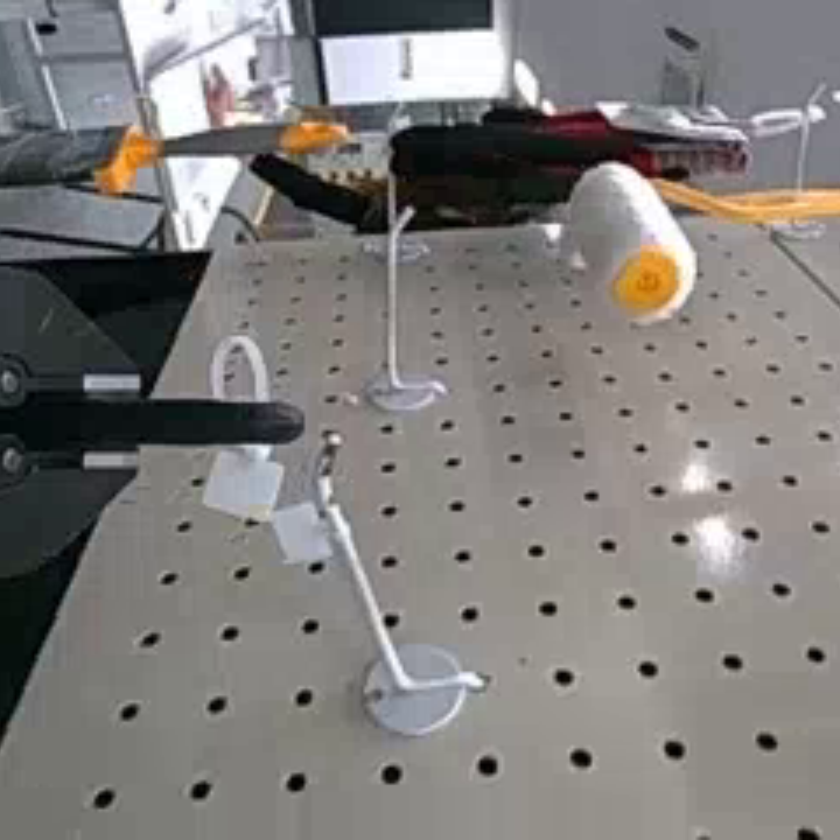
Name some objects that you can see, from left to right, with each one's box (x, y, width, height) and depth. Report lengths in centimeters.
1. red and black tool: [252, 108, 497, 123]; 46.3 cm
2. white plastic loop tag: [270, 504, 62, 60]; 21.7 cm
3. white metal stand: [315, 434, 171, 301]; 24.9 cm
4. white roll: [567, 161, 129, 165]; 30.3 cm
5. white plastic loop tag: [746, 105, 80, 31]; 49.5 cm

